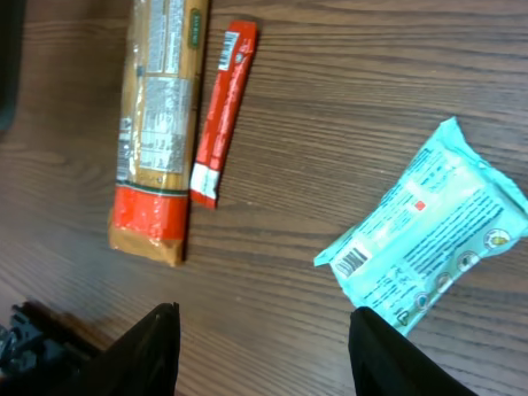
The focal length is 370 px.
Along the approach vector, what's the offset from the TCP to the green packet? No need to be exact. Roughly 11 centimeters ahead of the tips.
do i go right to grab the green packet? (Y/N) Y
